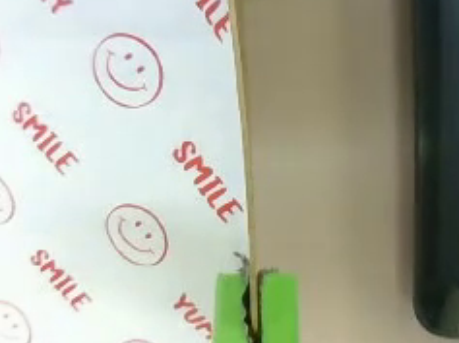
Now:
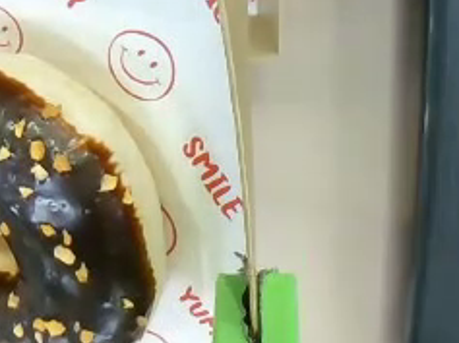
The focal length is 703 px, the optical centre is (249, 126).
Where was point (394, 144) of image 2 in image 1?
[395, 37]
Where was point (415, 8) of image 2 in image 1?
out of view
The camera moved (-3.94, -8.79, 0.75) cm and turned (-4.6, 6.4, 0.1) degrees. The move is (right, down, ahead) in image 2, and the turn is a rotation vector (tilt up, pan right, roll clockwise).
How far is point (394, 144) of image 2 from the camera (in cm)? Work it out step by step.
Match in image 1: (395, 37)
Lens distortion: small
Corrected for the turn = (395, 37) rotated by (4.6, -6.4, -0.1) degrees = (316, -19)
Shift in y = -19 − 144 = -163 px
Pixels from centre = -19 − 126 = -145 px
Depth = (focal length × move down − pixels from centre × move ahead) ÷ shift = (703 × (-8.79) − (-145) × 0.75) ÷ (-163) = (-6179.37 − (-108.75)) ÷ (-163) = -6070.62 ÷ (-163) = 37.2 cm
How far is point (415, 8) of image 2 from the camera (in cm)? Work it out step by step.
Match in image 1: out of view, so can't triangulate
Depth by eye ≈ 33.6 cm
